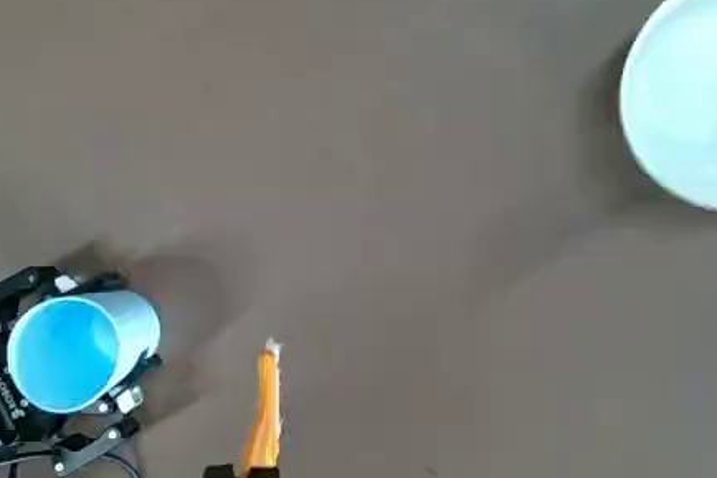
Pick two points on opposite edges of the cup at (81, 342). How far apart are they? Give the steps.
True size ~ 9.8 cm
Opposite edges: (18, 388), (143, 297)
Size in pixels = sqrt((143 - 18)**2 + (388 - 297)**2) = 155 px
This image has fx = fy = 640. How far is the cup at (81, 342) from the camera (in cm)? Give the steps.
Depth = focal length * true size / size in pixels = 640 * 9.8 / 155 = 40.5 cm
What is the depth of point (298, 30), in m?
0.400
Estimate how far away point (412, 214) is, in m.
0.404
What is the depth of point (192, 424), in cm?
47.7
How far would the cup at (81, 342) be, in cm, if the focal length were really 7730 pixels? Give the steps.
Depth = focal length * true size / size in pixels = 7730 * 9.8 / 155 = 488.7 cm
